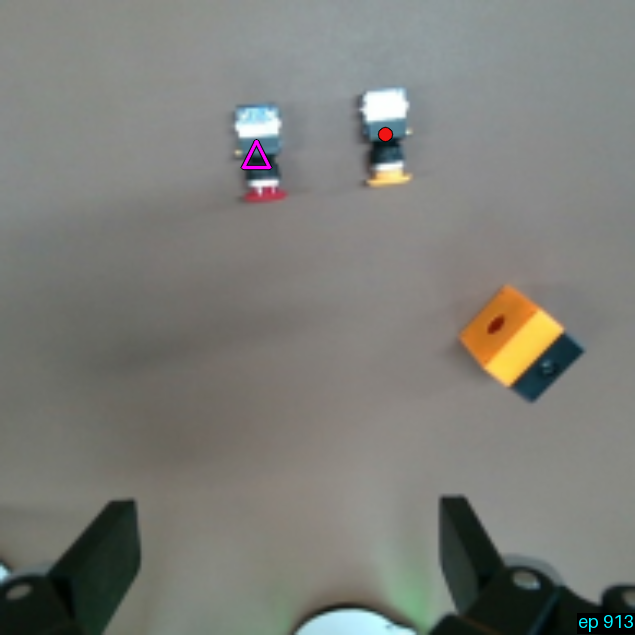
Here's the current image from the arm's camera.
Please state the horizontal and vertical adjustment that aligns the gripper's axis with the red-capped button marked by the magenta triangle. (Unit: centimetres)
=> 4.1 cm left and 16.6 cm up.
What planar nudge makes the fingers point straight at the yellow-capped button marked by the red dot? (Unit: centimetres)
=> 6.6 cm right and 18.3 cm up.
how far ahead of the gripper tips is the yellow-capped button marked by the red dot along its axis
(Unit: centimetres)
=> 28.4 cm.
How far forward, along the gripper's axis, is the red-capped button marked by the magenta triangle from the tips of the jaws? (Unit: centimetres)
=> 28.3 cm.
